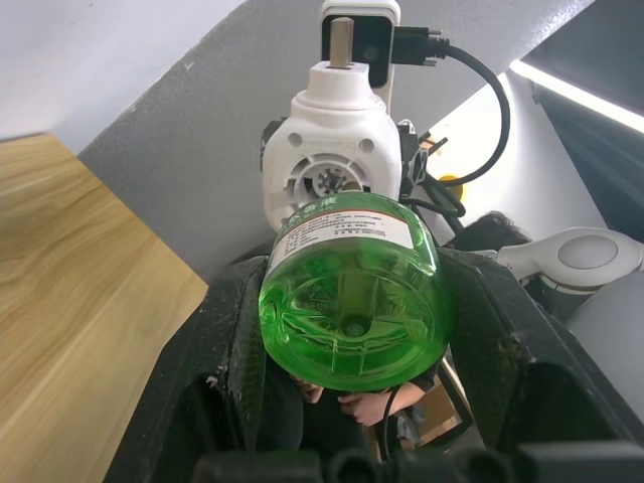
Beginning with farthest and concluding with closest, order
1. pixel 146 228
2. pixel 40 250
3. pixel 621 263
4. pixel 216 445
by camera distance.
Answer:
pixel 146 228
pixel 40 250
pixel 621 263
pixel 216 445

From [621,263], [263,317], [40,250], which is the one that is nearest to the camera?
[263,317]

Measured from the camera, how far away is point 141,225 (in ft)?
1.868

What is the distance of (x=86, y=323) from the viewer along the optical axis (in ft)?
1.284

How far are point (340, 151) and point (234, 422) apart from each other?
10.6 centimetres

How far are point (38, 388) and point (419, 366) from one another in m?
0.345

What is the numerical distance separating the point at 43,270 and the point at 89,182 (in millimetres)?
181

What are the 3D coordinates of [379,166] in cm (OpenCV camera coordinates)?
(2.3, -2.8, 15.0)

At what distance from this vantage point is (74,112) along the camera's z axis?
0.513 meters

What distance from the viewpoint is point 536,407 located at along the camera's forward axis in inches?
2.46

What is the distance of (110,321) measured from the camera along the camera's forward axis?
41.8 cm

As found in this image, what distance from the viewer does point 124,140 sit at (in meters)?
0.689

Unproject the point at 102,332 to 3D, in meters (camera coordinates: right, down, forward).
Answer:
(-0.220, 0.093, 0.401)

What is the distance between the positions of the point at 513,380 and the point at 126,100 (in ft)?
2.257

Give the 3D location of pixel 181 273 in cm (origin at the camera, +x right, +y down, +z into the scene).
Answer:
(-20.4, 4.8, 59.1)

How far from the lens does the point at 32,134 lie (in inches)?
18.86

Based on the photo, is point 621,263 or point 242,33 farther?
point 242,33

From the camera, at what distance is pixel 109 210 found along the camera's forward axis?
1.734ft

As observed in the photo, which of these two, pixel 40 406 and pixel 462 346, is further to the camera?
pixel 40 406

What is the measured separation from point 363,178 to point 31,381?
0.324 metres

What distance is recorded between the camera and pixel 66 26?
339 millimetres

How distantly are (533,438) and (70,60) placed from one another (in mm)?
479

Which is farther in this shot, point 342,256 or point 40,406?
point 40,406
